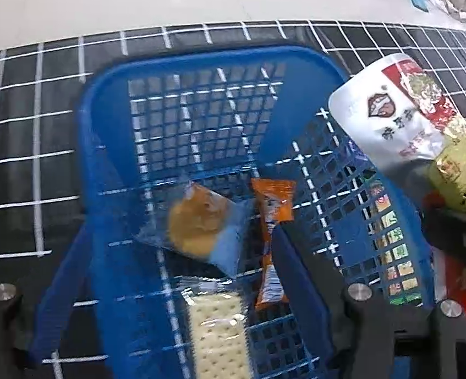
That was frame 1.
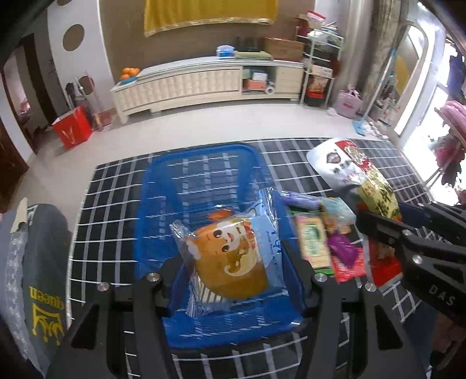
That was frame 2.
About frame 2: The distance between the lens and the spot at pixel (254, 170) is two hundred sixty-four millimetres.
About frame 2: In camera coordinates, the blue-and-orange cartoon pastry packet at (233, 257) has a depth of eighty-four millimetres.
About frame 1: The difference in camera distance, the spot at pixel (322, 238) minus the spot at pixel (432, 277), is one hundred thirty-one millimetres.
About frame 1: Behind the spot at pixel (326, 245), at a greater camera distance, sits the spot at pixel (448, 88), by one hundred thirty-five millimetres.
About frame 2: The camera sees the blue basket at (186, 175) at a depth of two hundred seventy-four millimetres.
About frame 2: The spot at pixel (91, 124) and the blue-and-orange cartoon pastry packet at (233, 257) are two thousand thirty millimetres apart.
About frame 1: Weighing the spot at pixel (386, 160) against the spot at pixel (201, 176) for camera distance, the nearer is the spot at pixel (386, 160).
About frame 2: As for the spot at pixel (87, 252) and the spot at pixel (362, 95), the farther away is the spot at pixel (362, 95).
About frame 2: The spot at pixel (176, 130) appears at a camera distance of one thousand two hundred nine millimetres.
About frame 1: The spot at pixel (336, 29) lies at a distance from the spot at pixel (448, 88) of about two hundred four millimetres.
